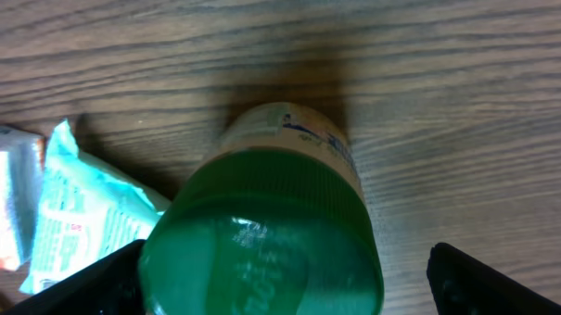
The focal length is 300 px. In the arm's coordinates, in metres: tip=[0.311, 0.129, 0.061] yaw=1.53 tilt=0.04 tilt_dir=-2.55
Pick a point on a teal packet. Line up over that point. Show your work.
Teal packet: pixel (97, 213)
Spot straight below the gripper: (293, 257)
Error right in the image ≈ -0.097 m
Error up in the image ≈ -0.018 m, after correcting for the viewing angle (in raw pixels, the point is above the landing spot)
Image right, in the arm's axes = (cos(yaw), sin(yaw)) = (cos(1.53), sin(1.53)) = (0.041, 0.999)
Image up, in the arm's axes = (-sin(yaw), cos(yaw)) = (-0.999, 0.041)
Move = error right × image right + error up × image up = -0.097 × (0.041, 0.999) + (-0.018) × (-0.999, 0.041) = (0.014, -0.098) m
New position = tip + move = (0.311, 0.129) + (0.014, -0.098) = (0.325, 0.031) m
Length of the move = √(0.014² + (-0.098)²) = 0.099 m
Lined up already (within 0.02 m)? 0.099 ≥ 0.02, so no
